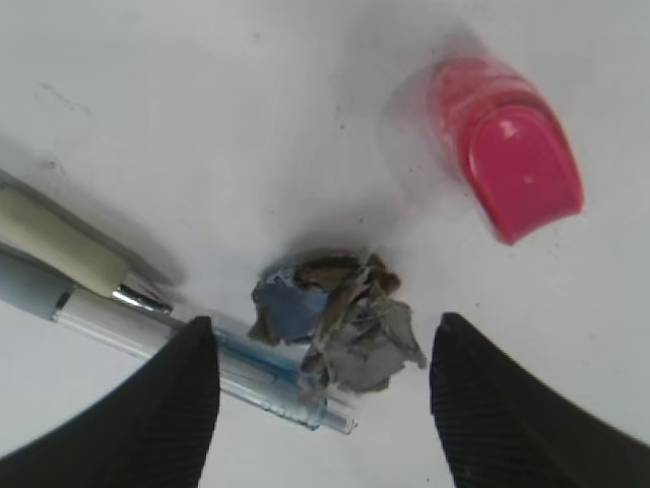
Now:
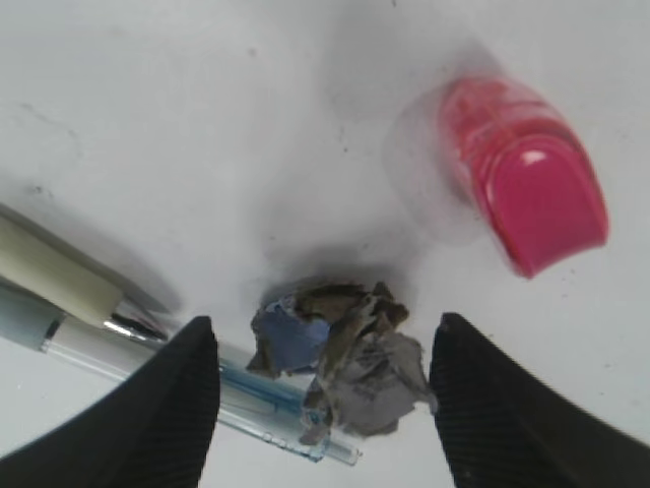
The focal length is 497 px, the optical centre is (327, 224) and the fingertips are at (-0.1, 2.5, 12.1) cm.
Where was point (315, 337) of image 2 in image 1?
[312, 308]
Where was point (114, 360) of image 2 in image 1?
[122, 330]
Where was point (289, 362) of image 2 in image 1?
[288, 331]
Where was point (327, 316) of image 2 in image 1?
[324, 285]
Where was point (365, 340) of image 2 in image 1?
[358, 305]
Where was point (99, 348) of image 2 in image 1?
[107, 318]
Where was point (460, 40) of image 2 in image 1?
[447, 25]
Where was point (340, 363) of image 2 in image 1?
[335, 325]
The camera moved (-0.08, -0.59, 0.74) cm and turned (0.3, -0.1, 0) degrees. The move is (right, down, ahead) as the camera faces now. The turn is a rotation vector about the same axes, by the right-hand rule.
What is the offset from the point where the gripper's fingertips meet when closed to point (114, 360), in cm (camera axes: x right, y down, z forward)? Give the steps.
Match in image 1: (122, 330)
Lens distortion: small
Without the rotation = (122, 330) rotated by (-0.3, 0.1, 0) degrees = (123, 333)
Disparity in y = 333 - 360 = -27 px
Pixels from centre = 333 - 224 = 109 px
Depth = (focal length * move down - pixels from centre * move ahead) / disparity = (497 * (-0.59) - 109 * 0.74) / (-27) = (-293.23 - 80.66) / (-27) = -373.89 / (-27) = 13.8 cm
Right of the camera = (x - centre x) * depth / focal length = (114 - 327) * 13.8 / 497 = -5.9 cm
Down from the camera = (y - centre y) * depth / focal length = (360 - 224) * 13.8 / 497 = 3.8 cm
Offset = (right, down, depth) - fingertips = (-5.9, 3.8, 13.8) - (-0.1, 2.5, 12.1) = (-5.8, 1.3, 1.7) cm
Would the fingertips close on that exact spot? no
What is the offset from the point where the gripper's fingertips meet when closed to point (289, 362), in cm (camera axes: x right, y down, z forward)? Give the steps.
Match in image 1: (288, 331)
Lens distortion: small
Without the rotation = (288, 331) rotated by (-0.3, 0.1, 0) degrees = (289, 334)
Disparity in y = 334 - 362 = -28 px
Pixels from centre = 334 - 224 = 110 px
Depth = (focal length * move down - pixels from centre * move ahead) / disparity = (497 * (-0.59) - 110 * 0.74) / (-28) = (-293.23 - 81.4) / (-28) = -374.63 / (-28) = 13.4 cm
Right of the camera = (x - centre x) * depth / focal length = (289 - 327) * 13.4 / 497 = -1.0 cm
Down from the camera = (y - centre y) * depth / focal length = (362 - 224) * 13.4 / 497 = 3.7 cm
Offset = (right, down, depth) - fingertips = (-1.0, 3.7, 13.4) - (-0.1, 2.5, 12.1) = (-0.9, 1.2, 1.3) cm
Would the fingertips close on that exact spot? maybe
